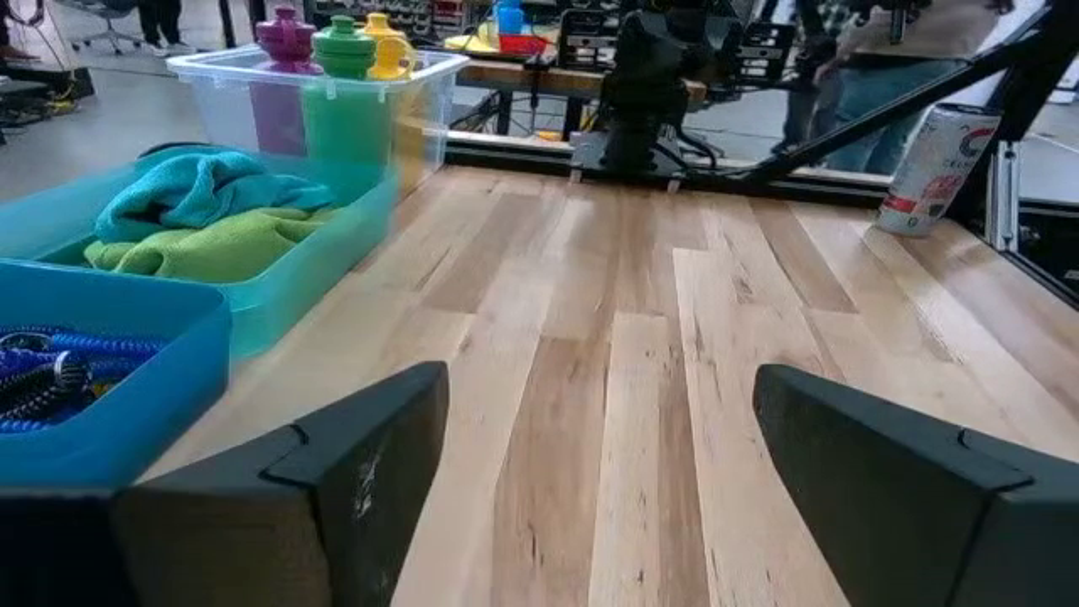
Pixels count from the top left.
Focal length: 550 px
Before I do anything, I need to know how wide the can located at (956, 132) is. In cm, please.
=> Something like 7.4 cm.
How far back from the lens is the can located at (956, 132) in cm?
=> 63.7 cm.
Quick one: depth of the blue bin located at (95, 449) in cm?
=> The blue bin located at (95, 449) sits about 25.0 cm away.
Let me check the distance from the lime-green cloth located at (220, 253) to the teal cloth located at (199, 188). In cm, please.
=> Just about 8.3 cm.
